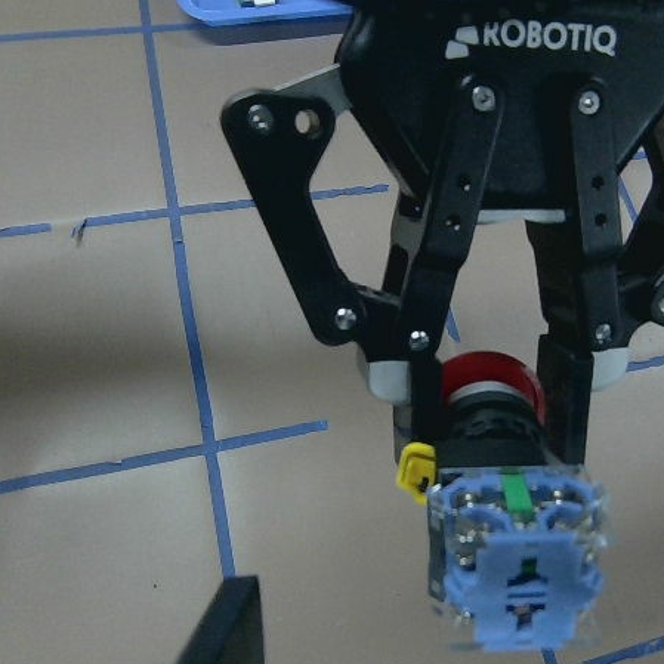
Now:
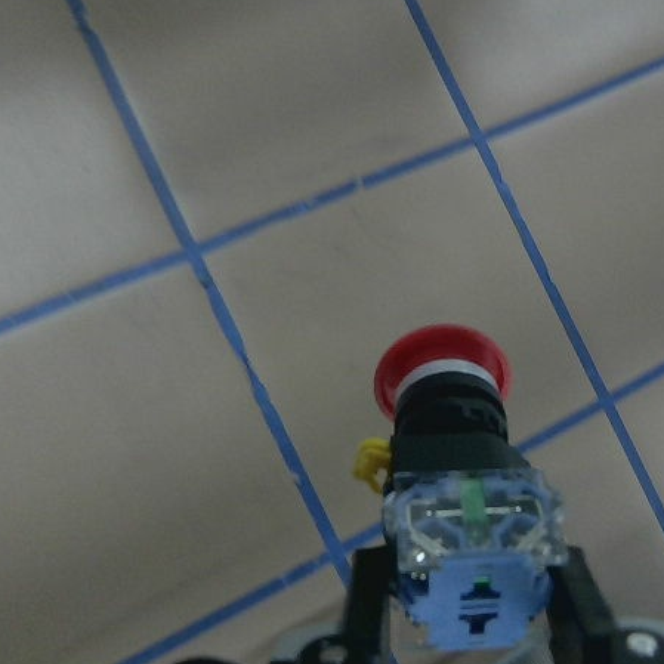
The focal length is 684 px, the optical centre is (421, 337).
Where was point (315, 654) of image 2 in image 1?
on the gripper
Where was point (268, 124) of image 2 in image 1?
[626, 569]
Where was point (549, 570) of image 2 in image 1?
on the gripper
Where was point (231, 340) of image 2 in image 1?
out of view
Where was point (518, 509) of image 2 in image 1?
moved
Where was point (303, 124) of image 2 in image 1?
[654, 573]
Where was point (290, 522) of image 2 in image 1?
out of view
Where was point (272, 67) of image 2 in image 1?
[632, 517]
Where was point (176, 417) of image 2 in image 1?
out of view
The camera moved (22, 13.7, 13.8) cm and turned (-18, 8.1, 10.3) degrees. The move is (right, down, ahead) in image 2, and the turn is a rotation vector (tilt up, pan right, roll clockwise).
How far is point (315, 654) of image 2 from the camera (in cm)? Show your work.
Match in image 1: it moves with the camera, so can't triangulate
Estimated depth ≈ 11.1 cm
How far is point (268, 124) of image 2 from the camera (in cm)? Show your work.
Match in image 1: (626, 569)
Lens distortion: small
Corrected for the turn = (626, 569) rotated by (18, -8.1, -10.3) degrees = (534, 314)
Shift in x = 534 − 268 = 266 px
Pixels from centre = 534 − 421 = 113 px
Depth = (focal length × move right − pixels from centre × move ahead) / shift = (684 × 22 − 113 × 13.8) / 266 = (15048 − 1559.4) / 266 = 13488.6 / 266 = 50.7 cm
